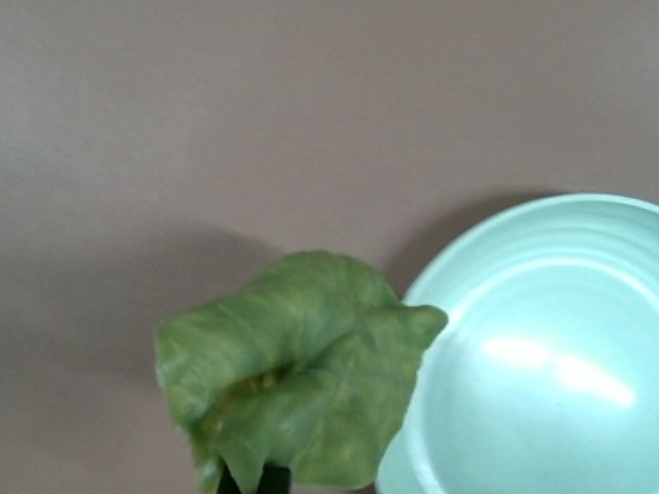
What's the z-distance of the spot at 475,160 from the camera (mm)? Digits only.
306
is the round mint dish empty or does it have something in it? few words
empty, nothing in it
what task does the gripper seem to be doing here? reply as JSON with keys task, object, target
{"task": "pick and place", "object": "green leaf", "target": "mint plate"}
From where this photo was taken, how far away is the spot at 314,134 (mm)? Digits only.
294
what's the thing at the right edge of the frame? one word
plate
